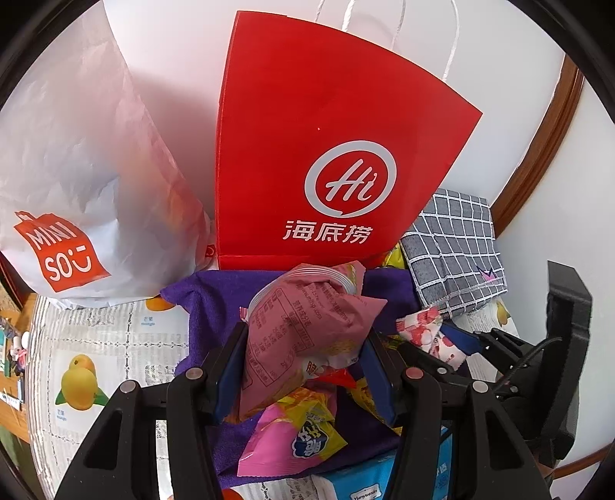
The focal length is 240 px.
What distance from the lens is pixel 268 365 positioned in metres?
0.092

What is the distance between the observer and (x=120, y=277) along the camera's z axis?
16.5 cm

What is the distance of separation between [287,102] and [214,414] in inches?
6.56

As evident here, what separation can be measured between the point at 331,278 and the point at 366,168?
123 millimetres

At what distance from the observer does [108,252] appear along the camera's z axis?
5.45 inches

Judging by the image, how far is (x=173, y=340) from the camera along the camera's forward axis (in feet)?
0.708

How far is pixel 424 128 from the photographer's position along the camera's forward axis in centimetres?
15.4

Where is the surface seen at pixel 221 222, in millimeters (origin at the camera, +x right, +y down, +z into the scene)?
(-73, -40, 201)

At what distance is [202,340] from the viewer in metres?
0.201

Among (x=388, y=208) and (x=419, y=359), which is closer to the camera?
(x=419, y=359)

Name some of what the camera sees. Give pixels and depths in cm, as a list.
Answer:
- dusty-pink packet [304,327]: 9.4 cm

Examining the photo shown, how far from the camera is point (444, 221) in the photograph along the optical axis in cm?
38.0

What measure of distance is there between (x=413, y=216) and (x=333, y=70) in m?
0.193

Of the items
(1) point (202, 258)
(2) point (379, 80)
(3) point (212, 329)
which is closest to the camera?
(2) point (379, 80)

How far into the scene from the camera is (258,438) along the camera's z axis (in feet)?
0.443

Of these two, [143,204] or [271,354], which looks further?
[143,204]

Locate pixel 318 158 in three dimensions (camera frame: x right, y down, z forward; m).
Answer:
(0.012, -0.082, 0.166)

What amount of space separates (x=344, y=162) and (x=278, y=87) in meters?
0.081
